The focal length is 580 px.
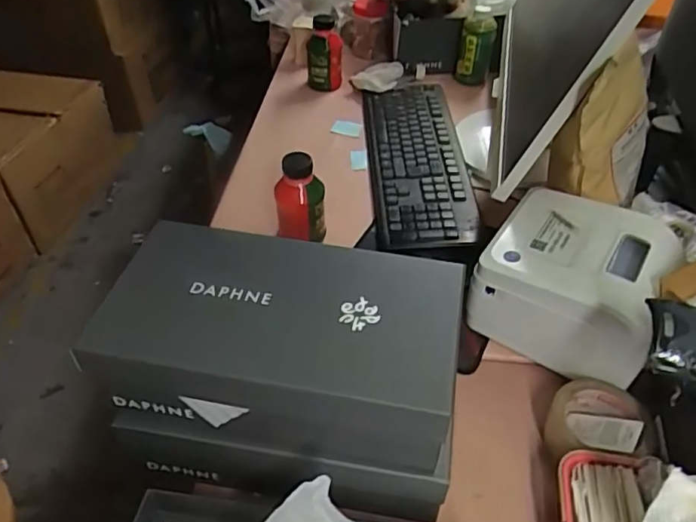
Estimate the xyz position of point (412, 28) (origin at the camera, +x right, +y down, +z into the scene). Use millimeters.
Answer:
(123, -444, 1102)

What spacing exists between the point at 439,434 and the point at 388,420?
0.128ft

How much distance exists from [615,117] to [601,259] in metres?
0.198

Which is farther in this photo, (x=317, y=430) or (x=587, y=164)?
(x=587, y=164)

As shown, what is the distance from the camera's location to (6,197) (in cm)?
152.1

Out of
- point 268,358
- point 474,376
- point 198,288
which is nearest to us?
point 268,358

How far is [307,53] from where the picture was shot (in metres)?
1.054

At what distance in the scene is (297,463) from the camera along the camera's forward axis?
49.8 cm

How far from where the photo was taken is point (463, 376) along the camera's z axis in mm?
663

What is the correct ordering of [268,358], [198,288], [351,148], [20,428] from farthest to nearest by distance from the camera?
[20,428]
[351,148]
[198,288]
[268,358]

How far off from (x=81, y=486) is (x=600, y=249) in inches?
46.89

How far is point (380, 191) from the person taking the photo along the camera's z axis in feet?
2.859

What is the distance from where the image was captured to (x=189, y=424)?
0.503 m

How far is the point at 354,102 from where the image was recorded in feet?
3.470

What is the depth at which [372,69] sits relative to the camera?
3.529ft

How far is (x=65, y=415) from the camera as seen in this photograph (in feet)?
4.550

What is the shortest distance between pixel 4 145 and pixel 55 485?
84.3cm

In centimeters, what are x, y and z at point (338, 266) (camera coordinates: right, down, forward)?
(-0.8, 0.5, 51.5)

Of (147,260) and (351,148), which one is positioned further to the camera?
(351,148)

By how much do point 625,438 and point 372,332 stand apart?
0.965ft

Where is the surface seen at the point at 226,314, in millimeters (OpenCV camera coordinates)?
(-103, 46, 493)

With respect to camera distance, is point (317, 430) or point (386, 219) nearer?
point (317, 430)

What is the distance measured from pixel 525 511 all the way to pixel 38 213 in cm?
158.3
